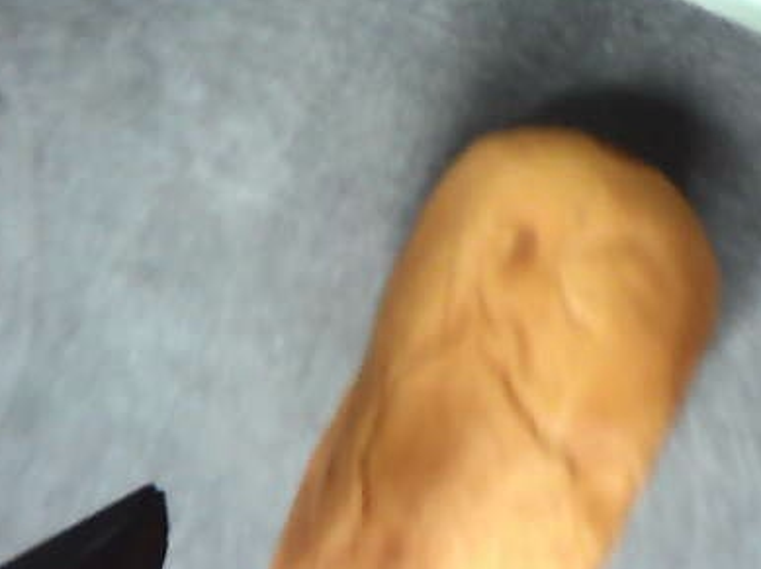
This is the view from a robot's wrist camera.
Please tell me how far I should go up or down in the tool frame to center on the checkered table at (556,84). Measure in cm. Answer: checkered table not found
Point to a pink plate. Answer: not in the image
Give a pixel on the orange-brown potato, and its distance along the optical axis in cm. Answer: (499,405), 11.6 centimeters
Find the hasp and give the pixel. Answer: no hasp in this image
